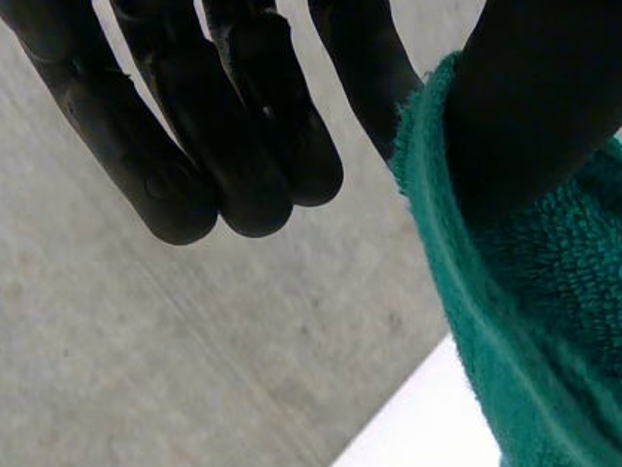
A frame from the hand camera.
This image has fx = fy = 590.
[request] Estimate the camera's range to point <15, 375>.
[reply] 619 millimetres
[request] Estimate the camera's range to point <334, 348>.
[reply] 779 millimetres
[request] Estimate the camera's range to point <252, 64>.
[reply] 131 millimetres
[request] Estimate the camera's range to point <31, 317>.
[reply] 634 millimetres
